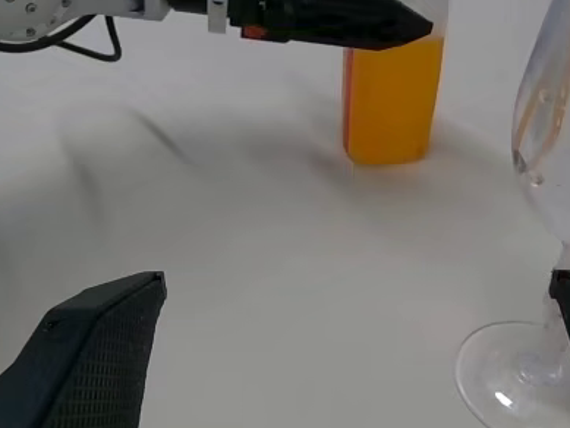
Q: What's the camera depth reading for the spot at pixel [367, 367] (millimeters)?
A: 251 mm
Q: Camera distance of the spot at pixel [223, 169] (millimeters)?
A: 377 mm
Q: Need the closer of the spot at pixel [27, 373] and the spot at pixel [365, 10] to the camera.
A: the spot at pixel [27, 373]
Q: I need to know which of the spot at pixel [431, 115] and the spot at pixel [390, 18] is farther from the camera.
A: the spot at pixel [431, 115]
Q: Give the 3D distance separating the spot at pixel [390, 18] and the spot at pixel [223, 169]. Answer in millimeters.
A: 140 mm
